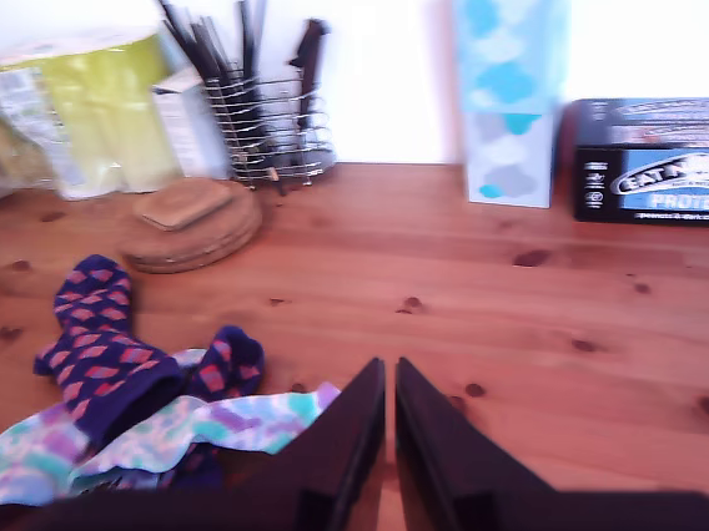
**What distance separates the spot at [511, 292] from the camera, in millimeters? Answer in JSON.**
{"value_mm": 552}

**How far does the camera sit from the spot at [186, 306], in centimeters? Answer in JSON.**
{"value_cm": 62.2}

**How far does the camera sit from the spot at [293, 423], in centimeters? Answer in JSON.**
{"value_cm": 40.0}

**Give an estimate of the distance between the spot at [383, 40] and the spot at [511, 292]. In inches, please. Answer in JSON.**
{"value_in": 15.2}

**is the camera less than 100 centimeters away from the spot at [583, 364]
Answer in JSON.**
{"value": true}

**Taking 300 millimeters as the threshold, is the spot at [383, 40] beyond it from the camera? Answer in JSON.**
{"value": true}

